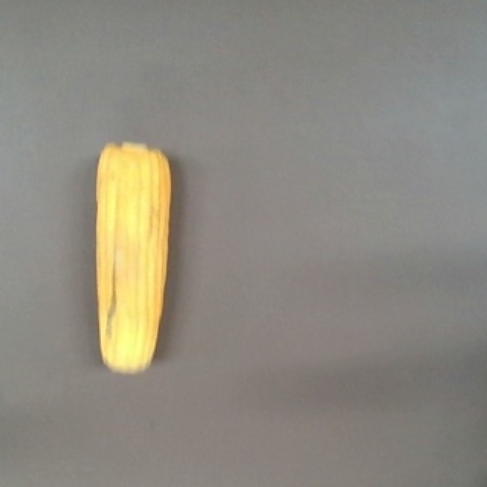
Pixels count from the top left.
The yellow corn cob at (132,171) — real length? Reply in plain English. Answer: Looks like 15.5 centimetres.
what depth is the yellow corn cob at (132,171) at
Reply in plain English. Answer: Looks like 37.8 centimetres.
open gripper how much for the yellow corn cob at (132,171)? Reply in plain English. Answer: Around 4.7 centimetres across.
